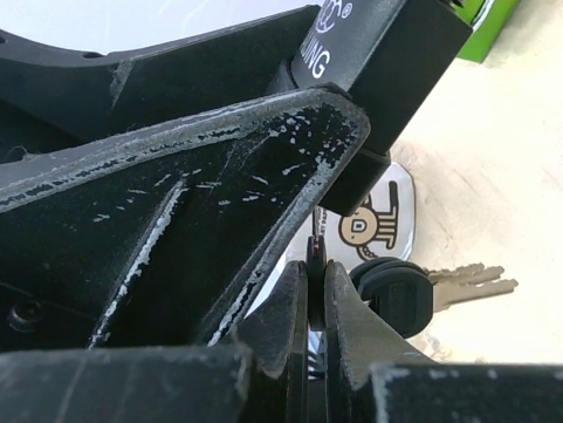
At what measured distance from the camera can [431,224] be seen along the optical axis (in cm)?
37.4

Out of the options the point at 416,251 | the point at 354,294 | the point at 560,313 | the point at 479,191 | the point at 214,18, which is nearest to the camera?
the point at 354,294

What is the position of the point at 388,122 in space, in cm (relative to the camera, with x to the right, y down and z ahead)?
(2.1, -1.8, 9.0)

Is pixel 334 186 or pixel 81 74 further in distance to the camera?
pixel 81 74

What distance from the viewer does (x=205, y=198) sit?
0.088 metres

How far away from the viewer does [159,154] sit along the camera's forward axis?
0.082 metres

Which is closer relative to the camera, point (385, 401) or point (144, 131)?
point (385, 401)

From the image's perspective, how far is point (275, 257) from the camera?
0.096 metres

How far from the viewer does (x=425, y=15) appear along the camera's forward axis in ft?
0.263

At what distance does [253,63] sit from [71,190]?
0.250ft

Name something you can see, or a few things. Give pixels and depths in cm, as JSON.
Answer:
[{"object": "cartoon tag", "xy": [375, 222], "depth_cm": 38.5}, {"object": "spare keys", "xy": [454, 279], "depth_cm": 17.1}]

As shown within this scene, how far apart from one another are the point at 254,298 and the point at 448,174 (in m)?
0.295

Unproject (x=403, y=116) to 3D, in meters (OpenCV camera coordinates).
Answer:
(0.024, -0.019, 0.089)

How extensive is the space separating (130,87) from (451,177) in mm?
271

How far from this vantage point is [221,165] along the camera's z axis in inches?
3.32

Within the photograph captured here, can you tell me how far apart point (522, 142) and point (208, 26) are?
1.438ft

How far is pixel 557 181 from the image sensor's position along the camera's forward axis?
0.828 ft

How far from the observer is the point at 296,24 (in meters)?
0.136
